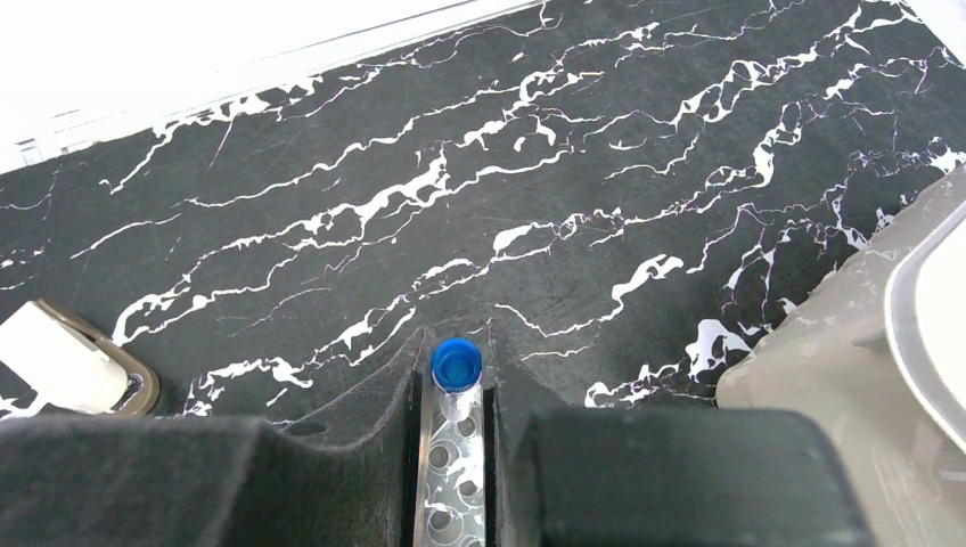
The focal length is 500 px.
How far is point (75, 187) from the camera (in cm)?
25.8
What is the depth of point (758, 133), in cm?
34.0
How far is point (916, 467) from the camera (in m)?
0.164
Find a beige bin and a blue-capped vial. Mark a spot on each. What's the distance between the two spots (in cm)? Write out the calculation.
Beige bin: at (860, 361), depth ≈ 16.7 cm
Blue-capped vial: at (457, 359), depth ≈ 12.6 cm
Difference in the image plane ≈ 13.6 cm
Depth difference = 16.7 - 12.6 = 4.1 cm
Straight-line distance = √(difference in the image plane² + depth difference²) = √(13.6² + 4.1²) = 14.2 cm
